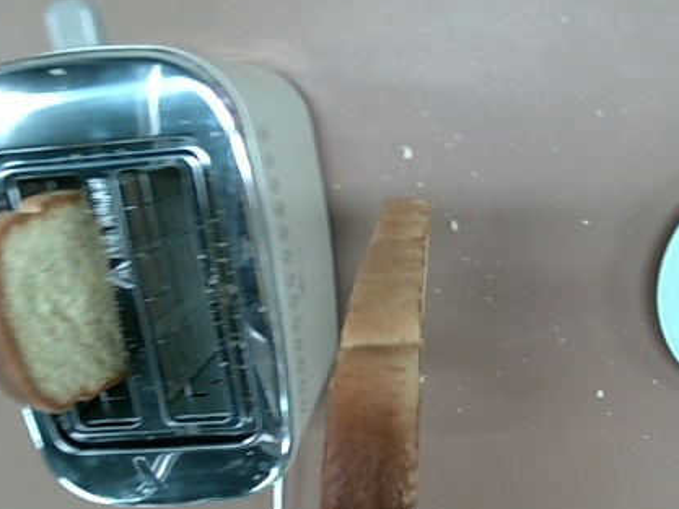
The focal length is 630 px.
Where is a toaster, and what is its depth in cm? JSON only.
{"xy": [189, 152], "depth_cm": 29.7}
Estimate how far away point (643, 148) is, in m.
0.46
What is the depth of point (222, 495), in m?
0.36
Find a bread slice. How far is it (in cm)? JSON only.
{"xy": [41, 295], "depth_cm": 29.9}
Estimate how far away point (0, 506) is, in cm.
58.4
